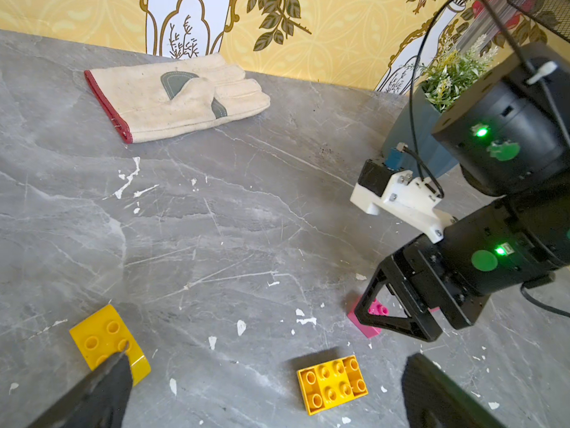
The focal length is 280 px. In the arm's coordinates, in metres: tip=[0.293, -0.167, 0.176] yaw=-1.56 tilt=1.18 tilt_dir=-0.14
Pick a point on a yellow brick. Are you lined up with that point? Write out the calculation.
Yellow brick: at (102, 336)
Where the gripper would land, going straight down: (189, 417)
Error right in the picture ≈ -0.075 m
Error up in the picture ≈ 0.043 m
Picture right, in the arm's axes = (cos(yaw), sin(yaw)) = (cos(-1.56), sin(-1.56)) = (0.011, -1.000)
Picture up, in the arm's axes = (-sin(yaw), cos(yaw)) = (1.000, 0.011)
Move = error right × picture right + error up × picture up = -0.075 × (0.011, -1.000) + 0.043 × (1.000, 0.011) = (0.042, 0.075) m
Goal = tip + move = (0.293, -0.167) + (0.042, 0.075) = (0.335, -0.092) m
Length of the move = √(0.042² + 0.075²) = 0.086 m
Lined up (within 0.02 m)? 0.086 ≥ 0.02, so no
